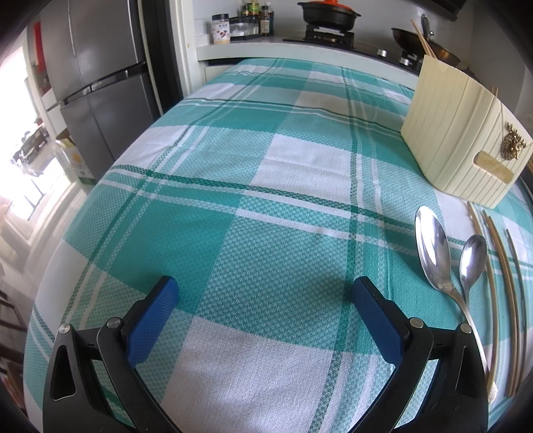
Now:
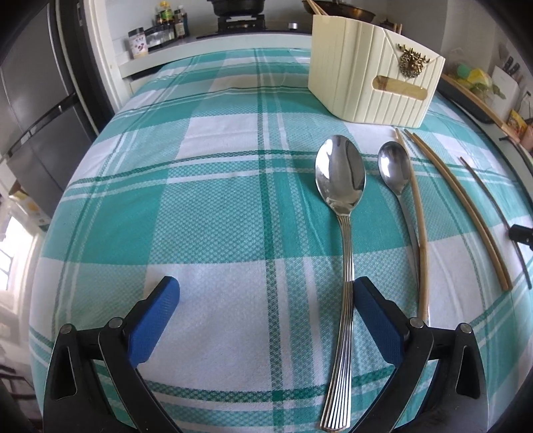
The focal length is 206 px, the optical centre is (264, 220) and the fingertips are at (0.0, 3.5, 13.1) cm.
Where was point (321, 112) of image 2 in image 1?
[414, 169]
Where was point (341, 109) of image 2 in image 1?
[436, 174]
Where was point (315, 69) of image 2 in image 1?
[415, 117]
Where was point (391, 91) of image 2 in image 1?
[485, 168]
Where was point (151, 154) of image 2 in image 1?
[220, 165]
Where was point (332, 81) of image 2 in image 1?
[435, 139]
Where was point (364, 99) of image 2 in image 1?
[461, 171]
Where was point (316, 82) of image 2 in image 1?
[413, 131]
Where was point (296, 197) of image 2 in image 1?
[381, 282]
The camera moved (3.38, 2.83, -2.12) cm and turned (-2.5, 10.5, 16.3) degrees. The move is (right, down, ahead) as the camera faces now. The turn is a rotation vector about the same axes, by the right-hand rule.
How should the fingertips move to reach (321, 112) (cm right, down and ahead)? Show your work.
Same point in image 1: (414, 169)
Lens distortion: too large to triangulate
Estimated depth: about 20.4 cm
Right of the camera: about 6.5 cm
Down from the camera: about -12.3 cm
From the fingertips = (right, down, depth) - fingertips = (6.5, -12.3, 20.4) - (0.0, 3.5, 13.1) = (6.5, -15.8, 7.3) cm
Between the fingers? no
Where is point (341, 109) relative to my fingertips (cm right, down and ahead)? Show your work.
Same point in image 1: (436, 174)
Lens distortion: too large to triangulate
Estimated depth: about 18.6 cm
Right of the camera: about 8.2 cm
Down from the camera: about -12.0 cm
From the fingertips = (right, down, depth) - fingertips = (8.2, -12.0, 18.6) - (0.0, 3.5, 13.1) = (8.2, -15.5, 5.5) cm
Between the fingers? no
